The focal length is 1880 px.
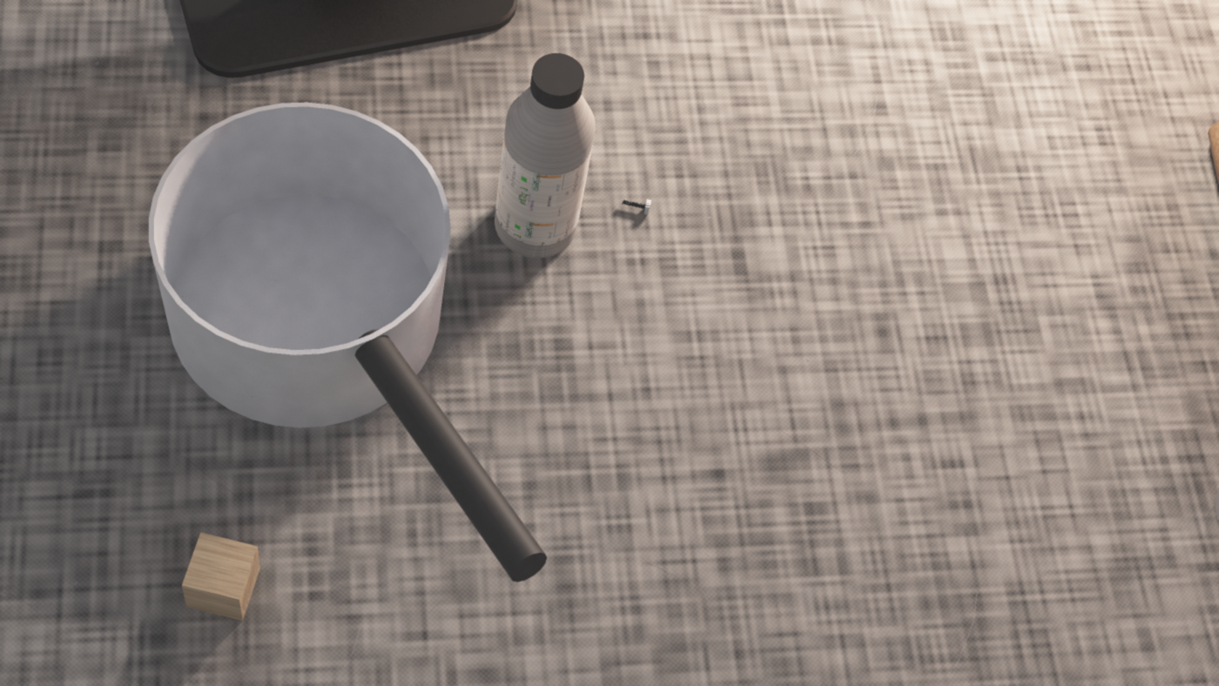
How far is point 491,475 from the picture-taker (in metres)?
1.113

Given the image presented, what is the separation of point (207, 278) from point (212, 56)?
0.165 metres

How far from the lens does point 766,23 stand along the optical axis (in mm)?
1304

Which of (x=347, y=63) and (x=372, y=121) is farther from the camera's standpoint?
(x=347, y=63)

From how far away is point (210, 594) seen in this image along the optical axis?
1.027m

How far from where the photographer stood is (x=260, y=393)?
3.535 ft

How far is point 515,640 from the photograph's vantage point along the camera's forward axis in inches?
41.95

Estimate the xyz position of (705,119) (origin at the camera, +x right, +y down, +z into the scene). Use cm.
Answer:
(6.4, -14.9, 125.8)

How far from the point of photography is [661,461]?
1131mm

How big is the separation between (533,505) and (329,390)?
0.138m

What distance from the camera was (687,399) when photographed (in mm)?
1153

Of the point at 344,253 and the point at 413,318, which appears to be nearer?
the point at 413,318

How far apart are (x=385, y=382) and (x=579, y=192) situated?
0.639 feet

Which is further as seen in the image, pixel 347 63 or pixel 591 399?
pixel 347 63

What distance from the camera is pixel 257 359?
104.1 centimetres

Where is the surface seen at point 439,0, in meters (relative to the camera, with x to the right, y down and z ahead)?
(-0.115, -0.231, 1.268)

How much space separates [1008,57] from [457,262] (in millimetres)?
424
